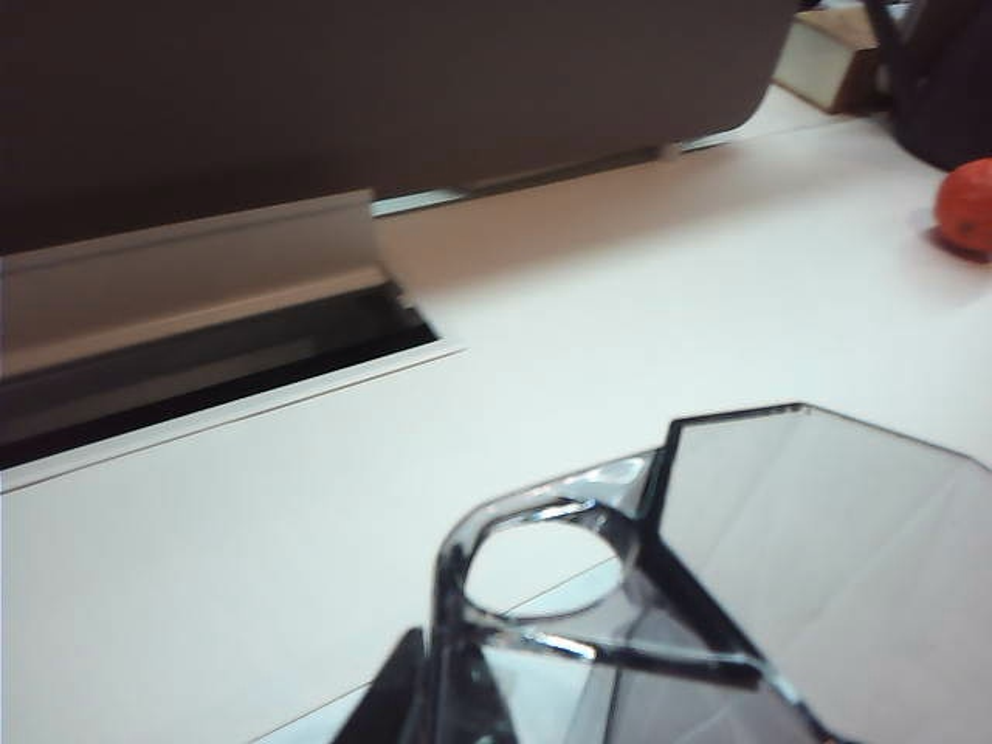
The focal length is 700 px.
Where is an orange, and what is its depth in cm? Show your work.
Location: (963, 210)
Edges: (963, 165), (963, 247)
Size in pixels = 247 - 165 = 82 px
Real size: about 6.8 cm
Depth = focal length * real size / size in pixels = 700 * 6.8 / 82 = 58.0 cm
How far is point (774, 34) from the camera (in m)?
0.611
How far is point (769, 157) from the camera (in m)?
0.700
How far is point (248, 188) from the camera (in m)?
0.454
